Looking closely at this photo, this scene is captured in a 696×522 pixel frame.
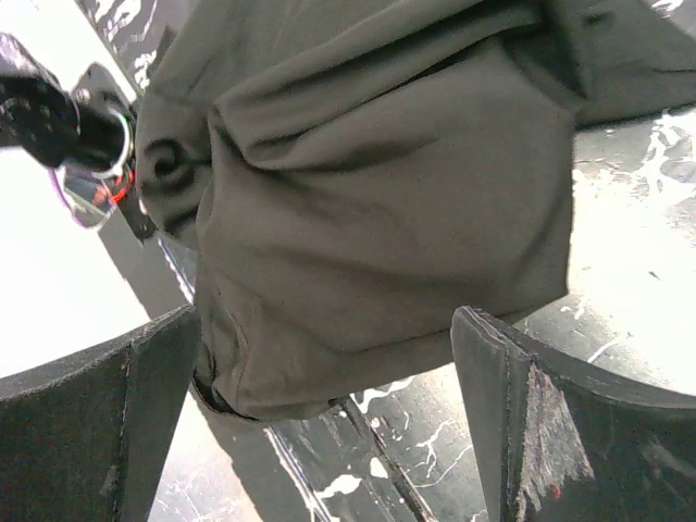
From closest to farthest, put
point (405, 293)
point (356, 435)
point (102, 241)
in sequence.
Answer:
point (405, 293) → point (356, 435) → point (102, 241)

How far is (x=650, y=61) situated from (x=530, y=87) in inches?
3.97

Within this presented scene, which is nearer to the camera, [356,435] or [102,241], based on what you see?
[356,435]

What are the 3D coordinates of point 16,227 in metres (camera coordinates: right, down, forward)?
(-0.389, -0.044, 0.496)

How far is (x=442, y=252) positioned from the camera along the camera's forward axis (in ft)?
0.68

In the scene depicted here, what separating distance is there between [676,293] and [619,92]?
4.60 inches

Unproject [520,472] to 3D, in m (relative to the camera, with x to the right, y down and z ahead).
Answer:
(0.037, 0.045, 0.092)

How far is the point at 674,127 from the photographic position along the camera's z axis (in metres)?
0.24

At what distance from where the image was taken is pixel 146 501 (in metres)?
0.11

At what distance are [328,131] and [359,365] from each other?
0.478 feet

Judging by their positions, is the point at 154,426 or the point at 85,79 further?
the point at 85,79

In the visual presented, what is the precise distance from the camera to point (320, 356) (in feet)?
0.92

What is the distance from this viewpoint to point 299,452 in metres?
0.34

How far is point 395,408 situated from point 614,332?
14.9 centimetres

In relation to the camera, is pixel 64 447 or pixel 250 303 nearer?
pixel 64 447

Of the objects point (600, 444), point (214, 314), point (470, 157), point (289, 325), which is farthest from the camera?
point (214, 314)

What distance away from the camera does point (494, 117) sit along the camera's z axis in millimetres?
190

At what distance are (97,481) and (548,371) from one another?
3.68 inches

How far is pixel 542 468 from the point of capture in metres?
0.08

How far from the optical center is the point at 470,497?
28.2 centimetres

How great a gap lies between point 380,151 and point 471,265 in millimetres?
70

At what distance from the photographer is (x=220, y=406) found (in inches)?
12.66

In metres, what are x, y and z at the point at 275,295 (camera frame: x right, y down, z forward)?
(-0.038, 0.016, 0.226)
